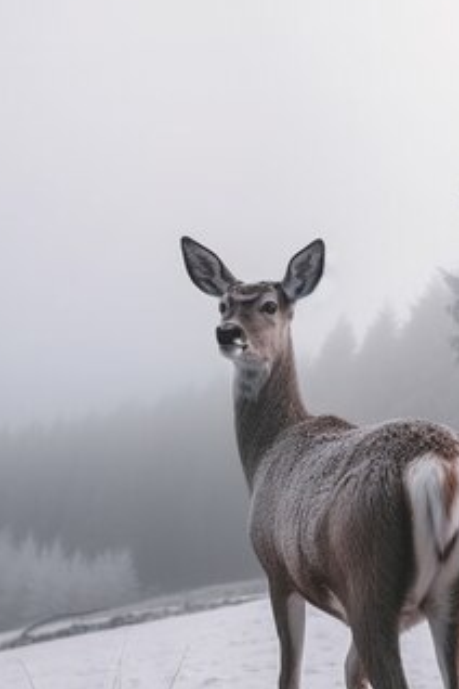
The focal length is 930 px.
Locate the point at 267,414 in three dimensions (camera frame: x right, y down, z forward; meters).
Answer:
(0.22, 0.40, 5.27)

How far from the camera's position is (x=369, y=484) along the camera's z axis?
11.2 ft

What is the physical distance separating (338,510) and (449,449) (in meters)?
0.50

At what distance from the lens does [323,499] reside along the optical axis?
3775mm

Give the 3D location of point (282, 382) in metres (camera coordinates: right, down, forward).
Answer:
(0.31, 0.22, 5.33)

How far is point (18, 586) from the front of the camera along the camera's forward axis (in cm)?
7595

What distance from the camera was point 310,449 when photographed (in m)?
4.50

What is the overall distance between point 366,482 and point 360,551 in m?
0.26

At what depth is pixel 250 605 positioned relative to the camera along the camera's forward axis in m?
15.4

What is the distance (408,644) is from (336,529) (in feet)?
26.7

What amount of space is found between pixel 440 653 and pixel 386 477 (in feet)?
2.22

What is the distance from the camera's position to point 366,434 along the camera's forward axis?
3879 millimetres

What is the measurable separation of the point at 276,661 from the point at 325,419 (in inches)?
279

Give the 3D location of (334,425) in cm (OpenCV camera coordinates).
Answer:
(55, 43, 485)

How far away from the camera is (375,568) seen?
3309 mm

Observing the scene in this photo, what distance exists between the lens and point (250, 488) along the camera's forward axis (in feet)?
17.7

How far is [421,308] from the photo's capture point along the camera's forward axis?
63.2 metres
